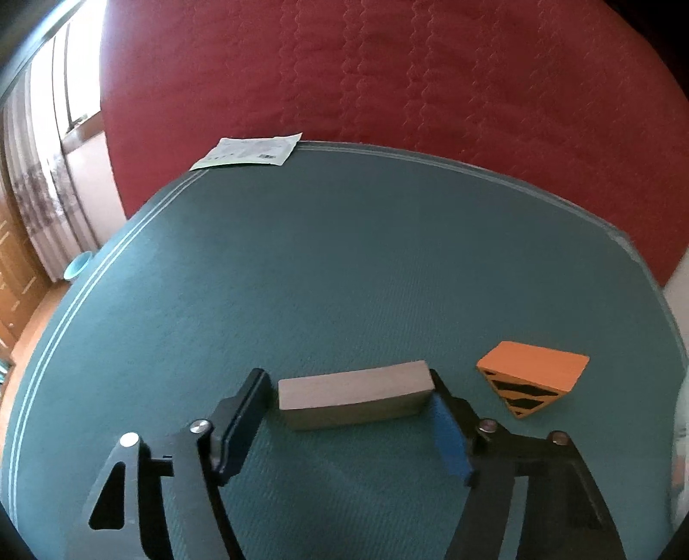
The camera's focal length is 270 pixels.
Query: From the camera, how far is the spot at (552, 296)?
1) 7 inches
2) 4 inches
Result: 1)
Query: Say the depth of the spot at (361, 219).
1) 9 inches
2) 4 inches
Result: 1)
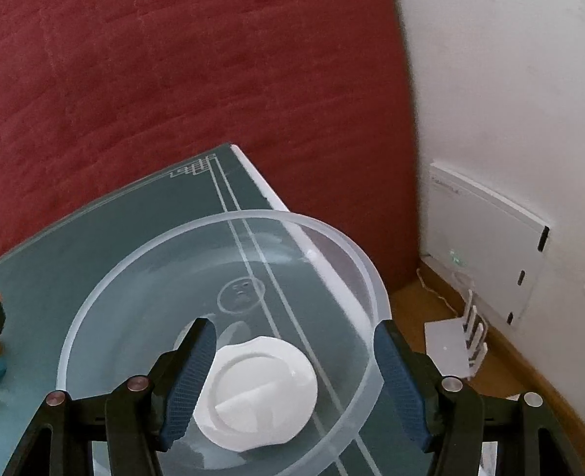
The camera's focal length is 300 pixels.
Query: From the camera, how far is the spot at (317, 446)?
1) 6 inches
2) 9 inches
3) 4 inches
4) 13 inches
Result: 3)
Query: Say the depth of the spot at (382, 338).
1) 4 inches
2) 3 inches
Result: 1)
